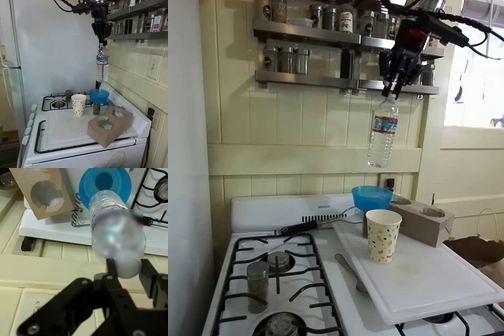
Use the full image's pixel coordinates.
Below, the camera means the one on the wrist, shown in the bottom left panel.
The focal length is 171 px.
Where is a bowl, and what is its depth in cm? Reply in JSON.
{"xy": [87, 188], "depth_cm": 40.9}
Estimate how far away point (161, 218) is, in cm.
64.2
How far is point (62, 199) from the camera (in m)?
0.455
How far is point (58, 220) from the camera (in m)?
0.544
